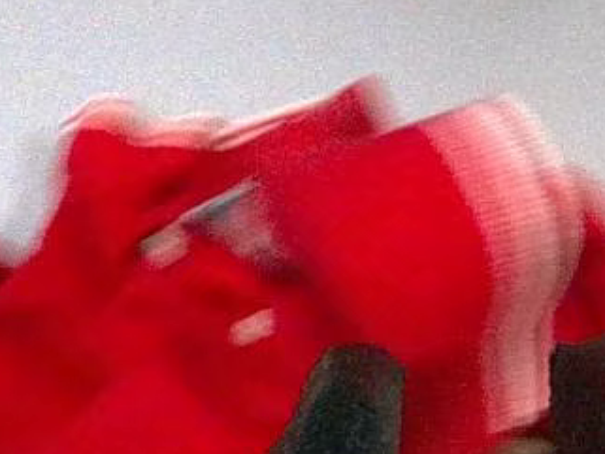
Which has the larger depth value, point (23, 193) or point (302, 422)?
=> point (23, 193)
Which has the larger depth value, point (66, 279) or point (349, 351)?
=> point (66, 279)
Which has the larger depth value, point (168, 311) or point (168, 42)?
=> point (168, 42)
